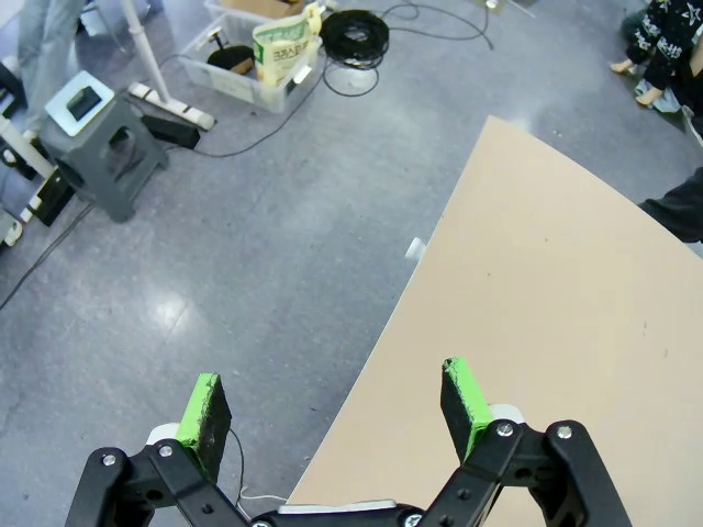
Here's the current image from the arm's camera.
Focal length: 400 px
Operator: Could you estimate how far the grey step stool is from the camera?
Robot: 1.17 metres.
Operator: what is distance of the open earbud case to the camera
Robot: Not in view.
